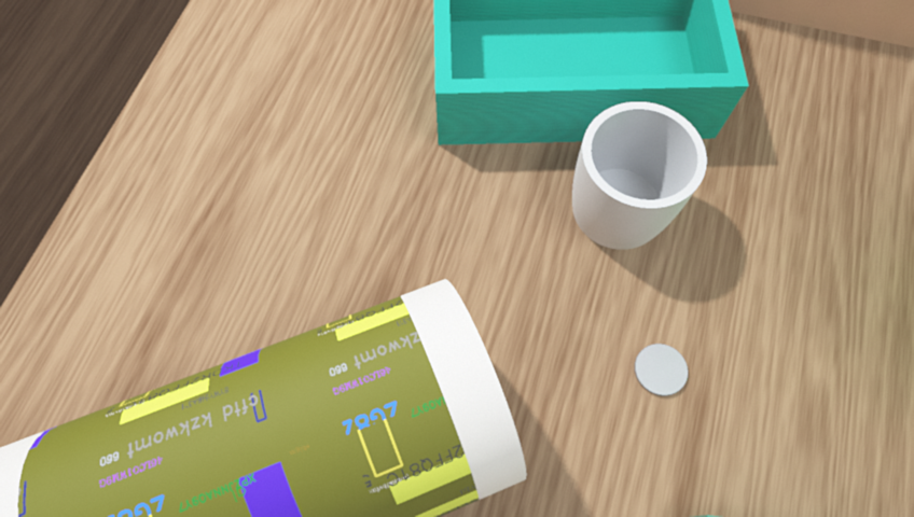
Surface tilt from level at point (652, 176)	81°
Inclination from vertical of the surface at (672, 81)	90°
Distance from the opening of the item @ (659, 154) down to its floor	0.038 m
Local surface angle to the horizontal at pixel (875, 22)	90°
